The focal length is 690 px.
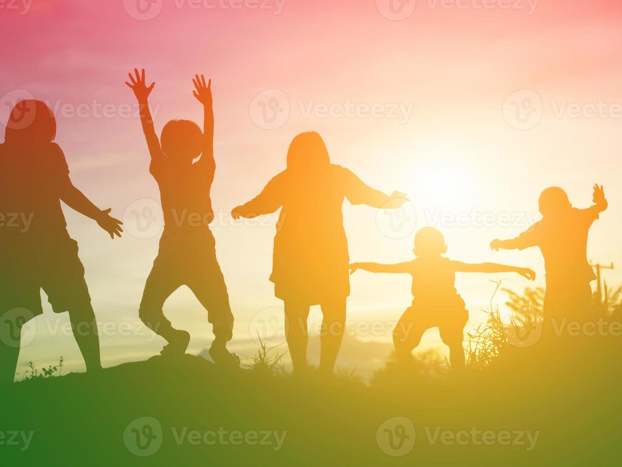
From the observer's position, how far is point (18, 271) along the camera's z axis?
7.82 meters

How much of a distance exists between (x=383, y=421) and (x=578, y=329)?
11.4 feet

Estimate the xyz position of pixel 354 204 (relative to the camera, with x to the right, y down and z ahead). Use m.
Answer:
(0.52, -0.35, 8.42)

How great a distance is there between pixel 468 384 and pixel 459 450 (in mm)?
1757

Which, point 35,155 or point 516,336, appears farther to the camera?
point 516,336

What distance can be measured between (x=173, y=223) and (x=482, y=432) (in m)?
4.11

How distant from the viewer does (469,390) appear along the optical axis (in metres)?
8.61

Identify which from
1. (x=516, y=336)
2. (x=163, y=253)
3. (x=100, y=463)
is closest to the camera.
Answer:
(x=100, y=463)

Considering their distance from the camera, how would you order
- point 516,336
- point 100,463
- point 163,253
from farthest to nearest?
point 516,336, point 163,253, point 100,463

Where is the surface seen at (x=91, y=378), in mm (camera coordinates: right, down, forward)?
(-2505, 1645, 7875)

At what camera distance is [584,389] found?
8645 mm

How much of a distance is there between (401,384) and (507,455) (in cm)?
186

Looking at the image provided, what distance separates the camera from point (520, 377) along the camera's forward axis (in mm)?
8933

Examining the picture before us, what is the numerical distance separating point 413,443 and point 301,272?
7.39ft

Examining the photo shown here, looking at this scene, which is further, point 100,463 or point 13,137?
point 13,137

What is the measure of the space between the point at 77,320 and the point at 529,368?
572cm

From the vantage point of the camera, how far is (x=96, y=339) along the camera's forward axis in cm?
784

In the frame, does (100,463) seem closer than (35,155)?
Yes

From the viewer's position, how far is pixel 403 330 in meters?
8.80

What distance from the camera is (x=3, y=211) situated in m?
7.89

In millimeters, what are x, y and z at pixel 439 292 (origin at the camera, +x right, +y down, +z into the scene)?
(1612, 738, 8732)

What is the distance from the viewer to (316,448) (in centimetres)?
695

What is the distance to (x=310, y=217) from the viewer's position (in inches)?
320
